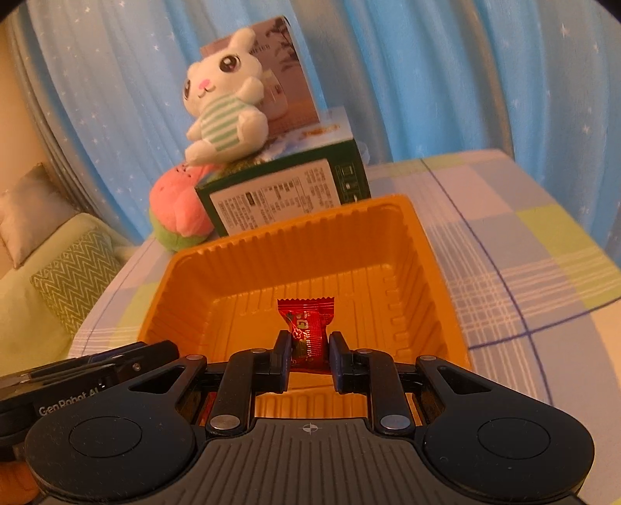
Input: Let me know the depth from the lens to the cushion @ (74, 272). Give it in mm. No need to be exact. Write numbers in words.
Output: eight hundred seventy-one millimetres
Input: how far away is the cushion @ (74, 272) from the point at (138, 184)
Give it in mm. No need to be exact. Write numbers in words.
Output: four hundred forty-six millimetres
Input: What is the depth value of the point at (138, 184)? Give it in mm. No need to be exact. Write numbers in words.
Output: nine hundred ninety millimetres
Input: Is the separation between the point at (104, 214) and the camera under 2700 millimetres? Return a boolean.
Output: true
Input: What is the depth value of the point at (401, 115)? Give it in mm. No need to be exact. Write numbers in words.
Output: five hundred forty-nine millimetres
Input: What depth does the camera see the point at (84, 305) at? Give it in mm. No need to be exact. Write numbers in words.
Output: eight hundred eighty-eight millimetres
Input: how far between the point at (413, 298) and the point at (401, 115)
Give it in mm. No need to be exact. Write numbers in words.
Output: four hundred ninety-nine millimetres
